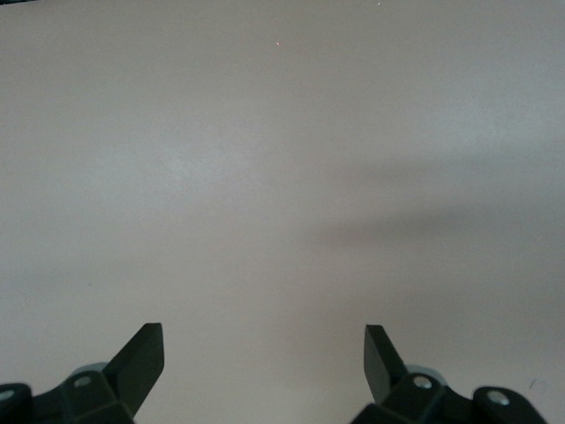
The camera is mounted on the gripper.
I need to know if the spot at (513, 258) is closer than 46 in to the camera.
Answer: Yep
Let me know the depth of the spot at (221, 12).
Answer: 19.8 in, roughly.
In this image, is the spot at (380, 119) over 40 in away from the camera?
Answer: Nope
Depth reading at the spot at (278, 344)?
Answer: Looks like 22.5 in.
